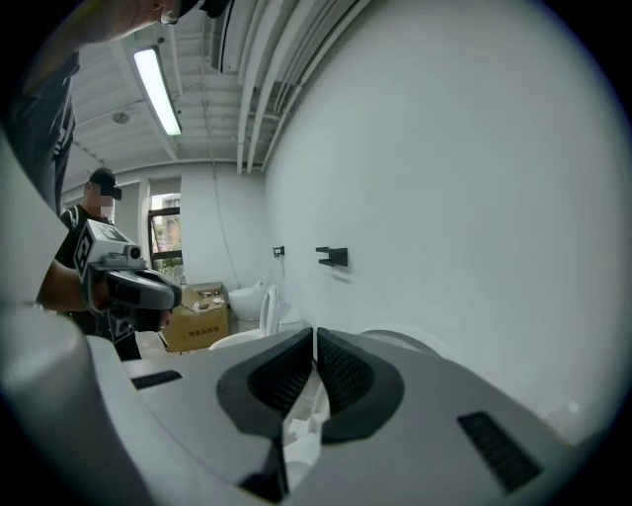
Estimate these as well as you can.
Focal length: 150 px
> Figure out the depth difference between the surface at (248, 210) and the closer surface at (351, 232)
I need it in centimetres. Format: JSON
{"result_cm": 176}
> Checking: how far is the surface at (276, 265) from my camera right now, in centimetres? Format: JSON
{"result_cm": 209}
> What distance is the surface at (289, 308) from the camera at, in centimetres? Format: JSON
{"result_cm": 106}
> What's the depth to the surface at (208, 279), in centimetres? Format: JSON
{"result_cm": 221}
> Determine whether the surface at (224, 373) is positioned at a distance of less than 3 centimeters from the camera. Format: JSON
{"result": false}
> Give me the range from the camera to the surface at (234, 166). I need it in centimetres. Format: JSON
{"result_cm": 228}
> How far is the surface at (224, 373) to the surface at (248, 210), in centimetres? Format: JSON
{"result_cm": 278}
